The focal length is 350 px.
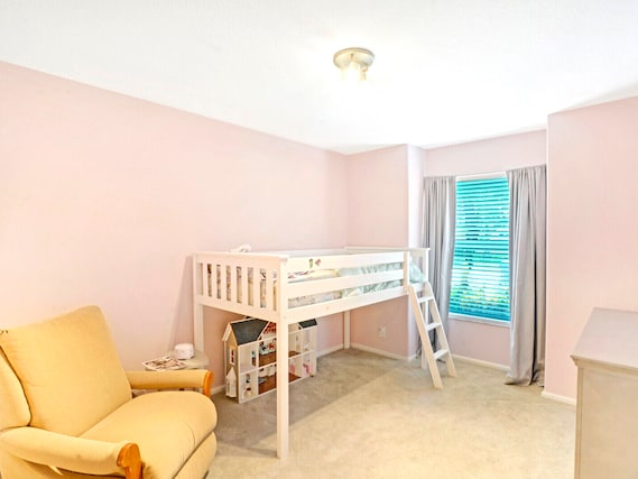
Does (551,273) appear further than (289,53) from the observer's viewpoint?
Yes

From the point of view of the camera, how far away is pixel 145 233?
2526mm

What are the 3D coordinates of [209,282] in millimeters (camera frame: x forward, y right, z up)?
(2677, -838, -325)

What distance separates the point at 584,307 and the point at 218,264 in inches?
109

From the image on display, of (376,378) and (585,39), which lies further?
(376,378)

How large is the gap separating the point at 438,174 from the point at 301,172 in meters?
1.51

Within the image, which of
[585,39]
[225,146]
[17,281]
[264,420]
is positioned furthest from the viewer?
[225,146]

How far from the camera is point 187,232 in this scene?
2759mm

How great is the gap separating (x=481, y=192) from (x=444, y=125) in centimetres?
93

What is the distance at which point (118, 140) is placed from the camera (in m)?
2.40

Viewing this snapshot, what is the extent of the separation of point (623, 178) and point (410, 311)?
2.09 meters

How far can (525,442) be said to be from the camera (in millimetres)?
2208

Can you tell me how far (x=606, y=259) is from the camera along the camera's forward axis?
254cm

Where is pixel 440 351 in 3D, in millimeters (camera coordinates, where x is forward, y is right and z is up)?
(3222, 1119, -1035)

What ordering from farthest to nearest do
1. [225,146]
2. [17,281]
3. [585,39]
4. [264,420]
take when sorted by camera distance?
1. [225,146]
2. [264,420]
3. [17,281]
4. [585,39]

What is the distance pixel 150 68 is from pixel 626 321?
3.14 metres

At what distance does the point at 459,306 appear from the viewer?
12.3ft

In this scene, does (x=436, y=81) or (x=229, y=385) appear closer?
(x=436, y=81)

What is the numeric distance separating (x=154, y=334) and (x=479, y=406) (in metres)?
2.51

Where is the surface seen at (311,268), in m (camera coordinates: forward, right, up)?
(2.36, -0.05, -0.20)

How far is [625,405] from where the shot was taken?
3.98 ft

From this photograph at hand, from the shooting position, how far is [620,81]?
2.19 meters

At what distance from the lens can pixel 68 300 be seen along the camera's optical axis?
2200 millimetres
